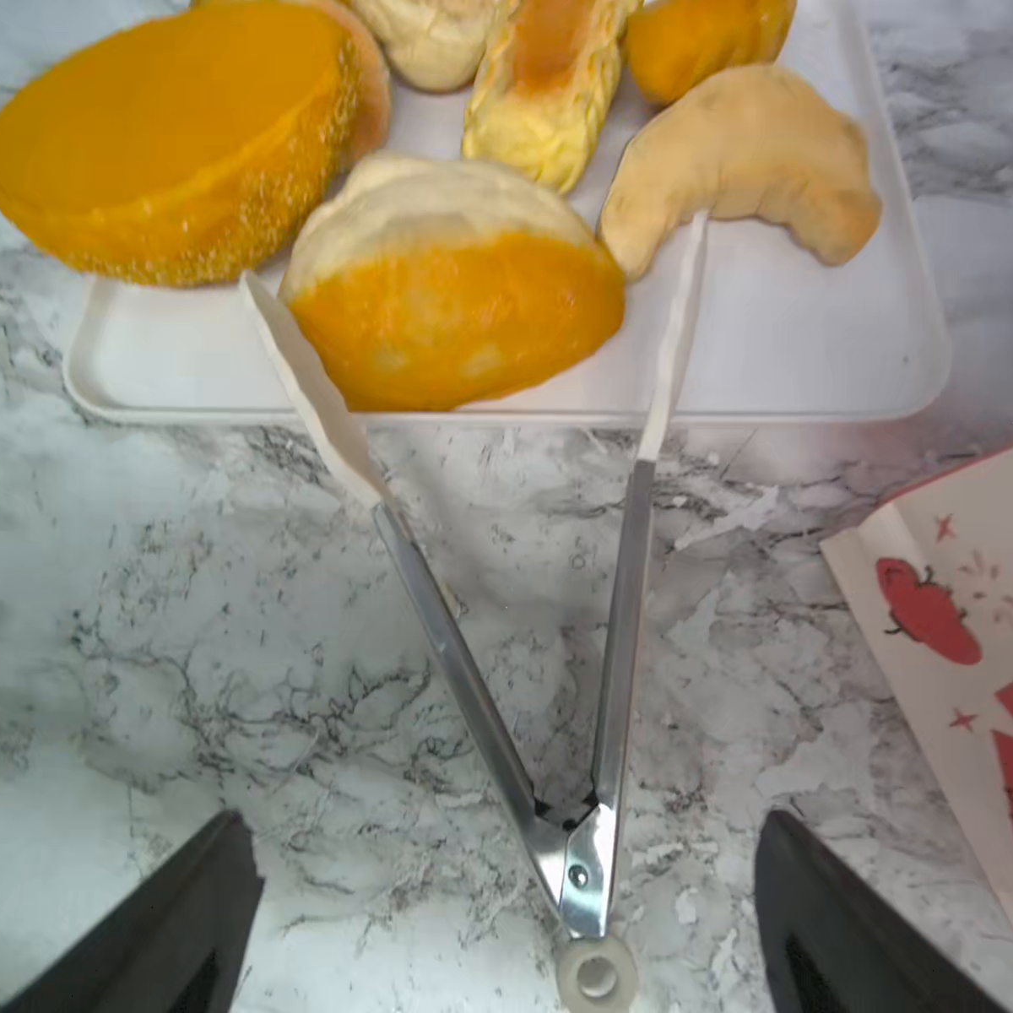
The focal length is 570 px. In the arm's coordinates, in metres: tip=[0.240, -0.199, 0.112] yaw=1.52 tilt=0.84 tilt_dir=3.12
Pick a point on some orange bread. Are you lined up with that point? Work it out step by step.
Orange bread: at (161, 159)
Spot straight below the gripper: (499, 794)
Error right in the image ~ -0.126 m
Error up in the image ~ 0.206 m
Image right, in the arm's axes = (cos(yaw), sin(yaw)) = (cos(1.52), sin(1.52)) = (0.051, 0.999)
Image up, in the arm's axes = (-sin(yaw), cos(yaw)) = (-0.999, 0.051)
Move = error right * image right + error up * image up = -0.126 * (0.051, 0.999) + 0.206 * (-0.999, 0.051) = (-0.212, -0.115) m
New position = tip + move = (0.240, -0.199) + (-0.212, -0.115) = (0.028, -0.314) m
Distance to move = sqrt((-0.212)**2 + (-0.115)**2) = 0.241 m
Lined up (within 0.02 m)? 0.241 >= 0.02, so no
